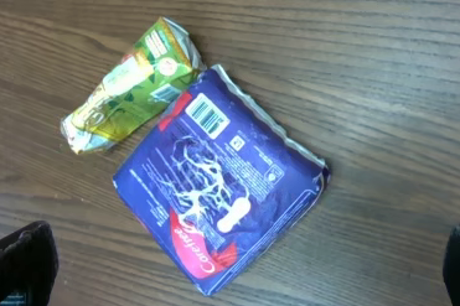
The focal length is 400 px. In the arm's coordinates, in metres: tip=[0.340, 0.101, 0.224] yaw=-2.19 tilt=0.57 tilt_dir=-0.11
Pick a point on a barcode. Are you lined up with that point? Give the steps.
Barcode: pixel (211, 119)
Where the gripper would land: (337, 158)
Error right in the picture ≈ -0.084 m
Error up in the picture ≈ 0.031 m
Picture right, in the arm's axes = (cos(yaw), sin(yaw)) = (cos(-2.19), sin(-2.19)) = (-0.580, -0.814)
Picture up, in the arm's axes = (-sin(yaw), cos(yaw)) = (0.814, -0.580)
Move = error right × picture right + error up × picture up = -0.084 × (-0.580, -0.814) + 0.031 × (0.814, -0.580) = (0.074, 0.050) m
Goal = tip + move = (0.340, 0.101) + (0.074, 0.050) = (0.414, 0.151) m
Distance to move = √(0.074² + 0.050²) = 0.089 m
Lined up (within 0.02 m)? 0.089 ≥ 0.02, so no
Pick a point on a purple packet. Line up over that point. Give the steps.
Purple packet: pixel (220, 181)
Where the gripper would land: (337, 158)
Error right in the picture ≈ -0.076 m
Error up in the picture ≈ -0.014 m
Picture right, in the arm's axes = (cos(yaw), sin(yaw)) = (cos(-2.19), sin(-2.19)) = (-0.580, -0.814)
Picture up, in the arm's axes = (-sin(yaw), cos(yaw)) = (0.814, -0.580)
Move = error right × picture right + error up × picture up = -0.076 × (-0.580, -0.814) + (-0.014) × (0.814, -0.580) = (0.033, 0.070) m
Goal = tip + move = (0.340, 0.101) + (0.033, 0.070) = (0.373, 0.171) m
Distance to move = √(0.033² + 0.070²) = 0.077 m
Lined up before the move (within 0.02 m)? 0.077 ≥ 0.02, so no
